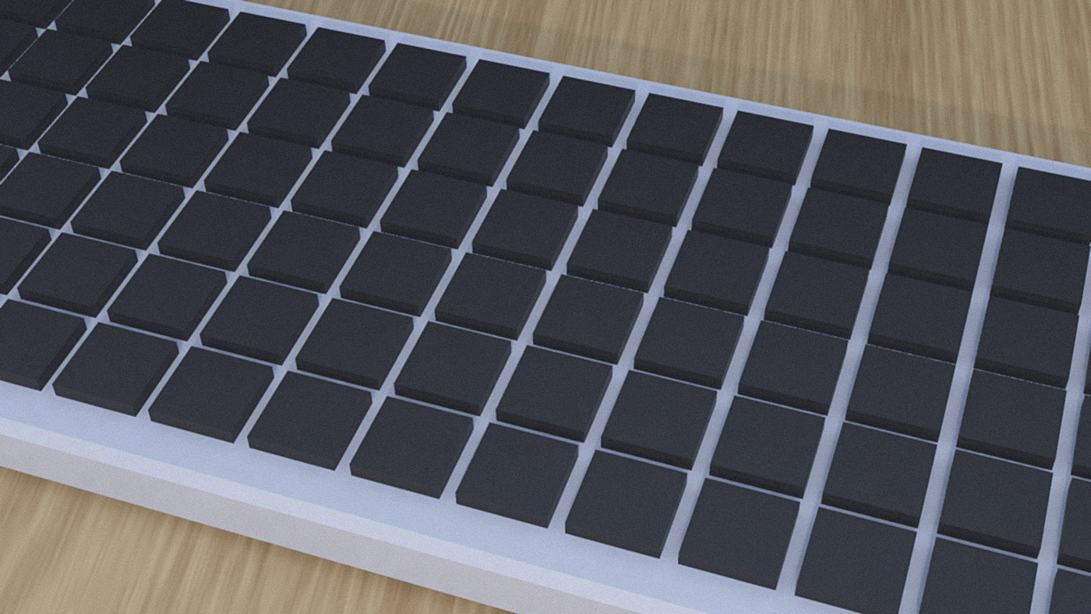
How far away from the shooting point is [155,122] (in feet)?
1.102

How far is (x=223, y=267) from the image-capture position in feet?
1.013

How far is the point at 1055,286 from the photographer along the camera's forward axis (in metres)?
0.298

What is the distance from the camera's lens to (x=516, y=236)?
1.017 feet

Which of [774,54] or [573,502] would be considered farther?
[774,54]

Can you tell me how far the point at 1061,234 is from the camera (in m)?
0.310

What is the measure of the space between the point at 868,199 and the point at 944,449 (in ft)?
0.207

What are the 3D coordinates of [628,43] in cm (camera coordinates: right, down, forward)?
(1.9, -6.2, 38.0)

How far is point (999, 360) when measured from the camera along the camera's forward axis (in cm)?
28.5

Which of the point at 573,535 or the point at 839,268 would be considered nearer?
the point at 573,535

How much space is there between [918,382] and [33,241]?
0.167 meters

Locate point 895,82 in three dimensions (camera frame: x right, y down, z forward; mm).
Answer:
(79, -51, 368)

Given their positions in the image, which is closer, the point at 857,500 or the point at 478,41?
the point at 857,500

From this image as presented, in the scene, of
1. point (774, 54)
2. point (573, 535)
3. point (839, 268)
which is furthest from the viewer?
point (774, 54)

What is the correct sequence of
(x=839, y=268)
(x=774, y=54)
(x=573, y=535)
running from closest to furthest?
(x=573, y=535) → (x=839, y=268) → (x=774, y=54)

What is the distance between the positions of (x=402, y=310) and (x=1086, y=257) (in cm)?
12.8

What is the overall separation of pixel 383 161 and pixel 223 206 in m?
0.034

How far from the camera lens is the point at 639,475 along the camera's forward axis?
0.269 meters

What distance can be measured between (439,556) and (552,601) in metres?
0.020

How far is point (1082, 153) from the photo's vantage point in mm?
350

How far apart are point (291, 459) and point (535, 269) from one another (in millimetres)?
59

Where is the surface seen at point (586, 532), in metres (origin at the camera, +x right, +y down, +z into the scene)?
(0.007, 0.036, 0.262)

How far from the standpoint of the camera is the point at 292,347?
0.966 ft
